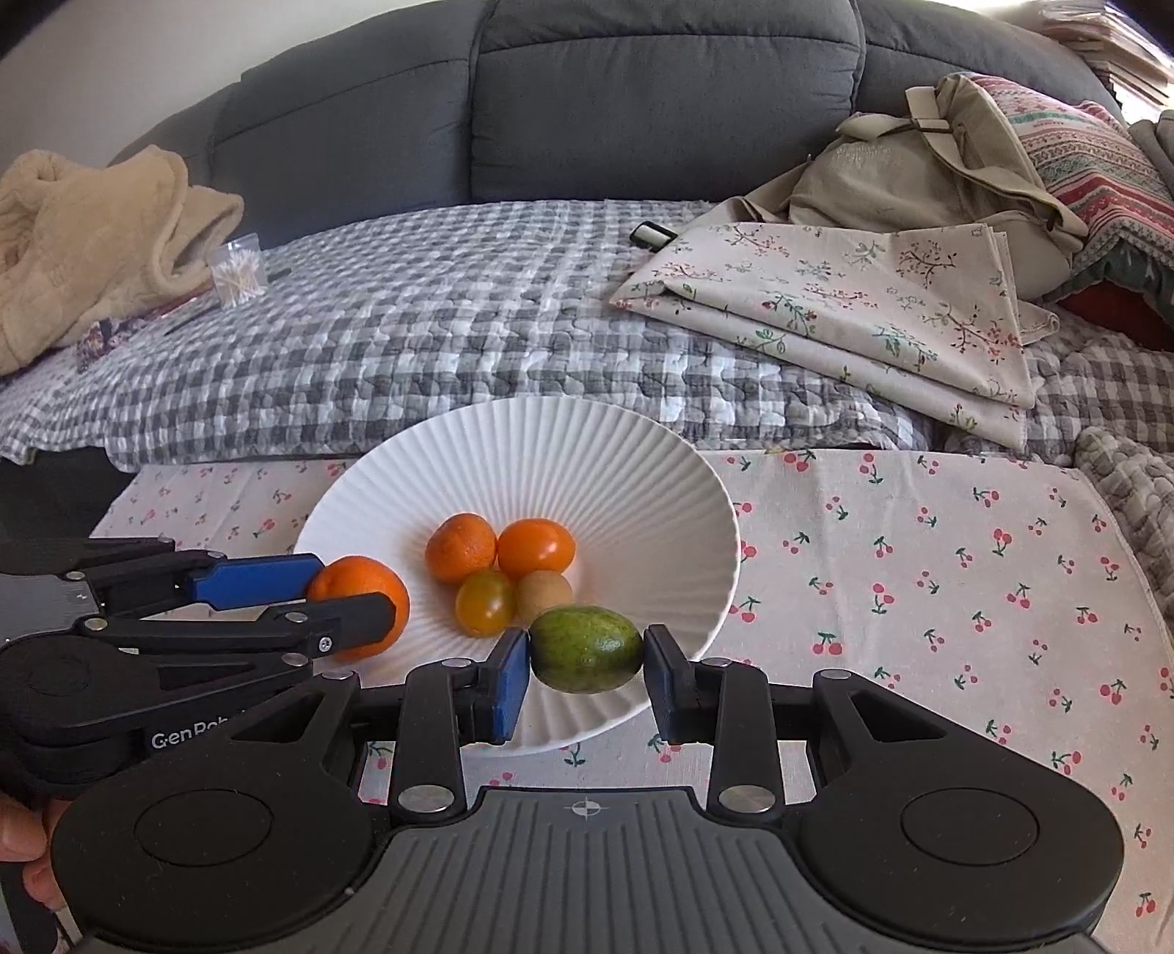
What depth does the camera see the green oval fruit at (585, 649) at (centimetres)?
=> 13.3 cm
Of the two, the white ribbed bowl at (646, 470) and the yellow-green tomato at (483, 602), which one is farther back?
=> the white ribbed bowl
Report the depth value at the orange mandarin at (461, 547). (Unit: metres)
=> 0.253 m
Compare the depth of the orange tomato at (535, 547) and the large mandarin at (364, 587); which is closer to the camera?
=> the large mandarin
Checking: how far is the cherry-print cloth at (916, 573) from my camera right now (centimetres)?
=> 24.8 cm
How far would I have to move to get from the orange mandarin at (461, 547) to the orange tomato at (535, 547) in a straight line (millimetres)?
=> 35 mm
